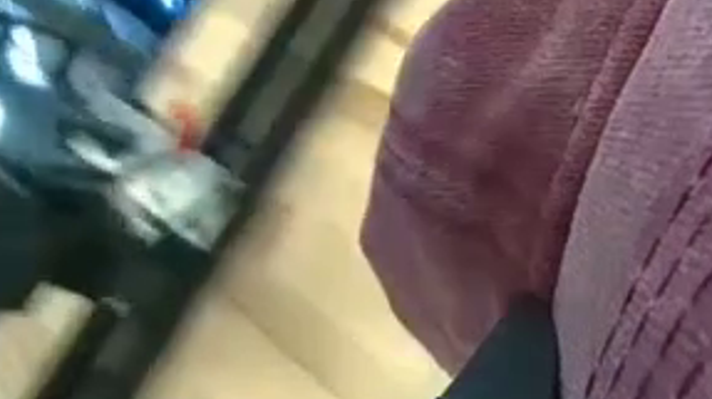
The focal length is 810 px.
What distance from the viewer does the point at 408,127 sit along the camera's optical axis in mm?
131

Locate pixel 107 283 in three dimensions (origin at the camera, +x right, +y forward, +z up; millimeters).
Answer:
(-147, 525, -52)

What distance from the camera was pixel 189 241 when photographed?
537 mm

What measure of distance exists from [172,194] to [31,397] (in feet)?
0.57

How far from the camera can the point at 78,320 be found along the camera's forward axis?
1.919 feet

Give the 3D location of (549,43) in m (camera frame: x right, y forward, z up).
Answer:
(0.027, 0.109, 0.022)

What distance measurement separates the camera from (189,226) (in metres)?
0.54

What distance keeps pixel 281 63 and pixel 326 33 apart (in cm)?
3.8

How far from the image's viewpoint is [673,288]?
2.65 inches

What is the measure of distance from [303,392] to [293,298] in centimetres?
5.9

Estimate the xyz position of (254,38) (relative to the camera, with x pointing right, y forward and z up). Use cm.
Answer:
(-6.9, 60.2, 11.5)

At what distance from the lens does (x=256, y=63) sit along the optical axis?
1.924ft

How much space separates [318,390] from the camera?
0.46 m

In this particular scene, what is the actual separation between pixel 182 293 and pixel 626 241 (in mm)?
490

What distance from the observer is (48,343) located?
0.60m

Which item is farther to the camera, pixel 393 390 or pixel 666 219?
pixel 393 390

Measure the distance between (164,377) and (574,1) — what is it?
1.555 feet

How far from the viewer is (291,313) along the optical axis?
49.4 cm

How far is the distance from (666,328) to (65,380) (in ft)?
1.82
